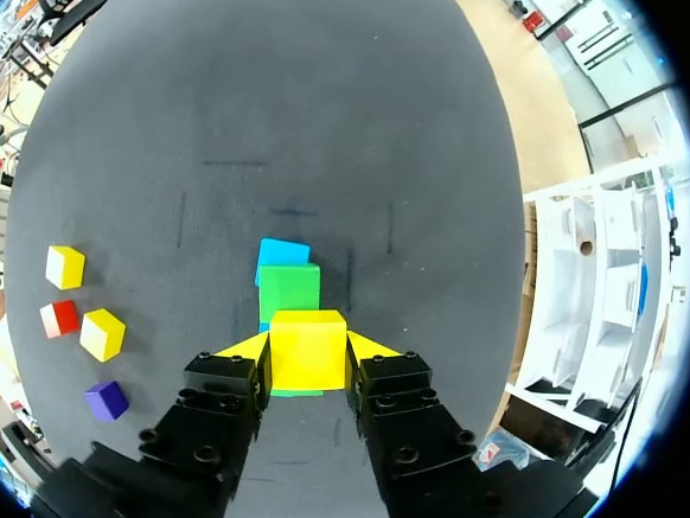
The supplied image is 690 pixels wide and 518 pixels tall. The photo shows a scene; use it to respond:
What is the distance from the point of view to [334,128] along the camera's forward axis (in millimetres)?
184

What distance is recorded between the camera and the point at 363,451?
0.191m

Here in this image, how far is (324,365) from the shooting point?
93mm

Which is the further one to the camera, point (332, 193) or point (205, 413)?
point (332, 193)

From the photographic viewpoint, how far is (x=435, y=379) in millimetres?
206

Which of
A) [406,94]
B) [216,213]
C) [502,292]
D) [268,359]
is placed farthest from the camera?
[502,292]

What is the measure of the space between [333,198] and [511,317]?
0.229 metres

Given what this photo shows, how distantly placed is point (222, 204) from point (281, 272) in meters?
0.091

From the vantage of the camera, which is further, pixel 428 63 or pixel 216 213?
pixel 428 63

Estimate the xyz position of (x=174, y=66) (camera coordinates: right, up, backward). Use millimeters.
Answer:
(-161, 189, -147)

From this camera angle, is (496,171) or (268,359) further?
(496,171)

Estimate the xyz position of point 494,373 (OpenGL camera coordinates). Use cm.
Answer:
(17.3, -13.1, -22.6)

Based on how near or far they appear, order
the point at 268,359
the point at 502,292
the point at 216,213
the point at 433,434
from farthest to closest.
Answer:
the point at 502,292 > the point at 216,213 > the point at 268,359 > the point at 433,434

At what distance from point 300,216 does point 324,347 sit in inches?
4.34

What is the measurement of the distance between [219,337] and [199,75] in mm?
233

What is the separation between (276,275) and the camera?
11.3 centimetres

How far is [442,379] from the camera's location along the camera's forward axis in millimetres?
208

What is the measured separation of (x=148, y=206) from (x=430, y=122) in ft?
0.856

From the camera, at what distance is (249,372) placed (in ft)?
0.225

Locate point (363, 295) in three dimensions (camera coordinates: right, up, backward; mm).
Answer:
(14, -28, -189)

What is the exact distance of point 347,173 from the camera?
0.186 meters

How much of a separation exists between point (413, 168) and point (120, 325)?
282 millimetres

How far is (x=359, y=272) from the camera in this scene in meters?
0.188
